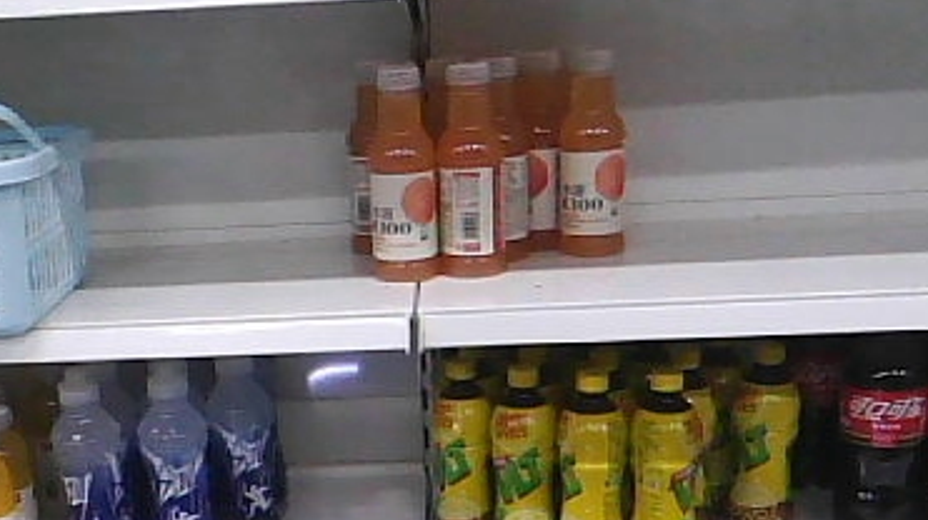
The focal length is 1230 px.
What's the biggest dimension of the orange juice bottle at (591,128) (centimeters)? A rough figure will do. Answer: 20 centimetres
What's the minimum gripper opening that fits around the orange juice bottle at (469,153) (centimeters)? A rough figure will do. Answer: 6 centimetres
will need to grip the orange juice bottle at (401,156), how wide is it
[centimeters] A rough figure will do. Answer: 6 centimetres
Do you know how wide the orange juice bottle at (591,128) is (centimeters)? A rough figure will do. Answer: 6 centimetres
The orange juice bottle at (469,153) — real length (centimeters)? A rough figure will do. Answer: 20 centimetres
